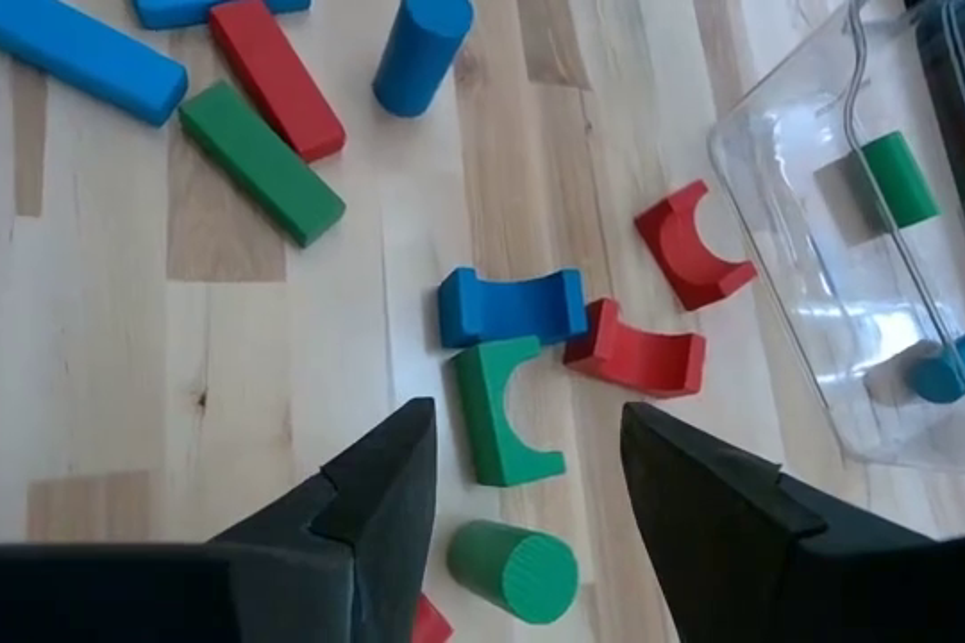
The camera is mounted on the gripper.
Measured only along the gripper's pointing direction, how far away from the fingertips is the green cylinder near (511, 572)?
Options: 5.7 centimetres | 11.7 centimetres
5.7 centimetres
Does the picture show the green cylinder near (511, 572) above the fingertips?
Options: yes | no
no
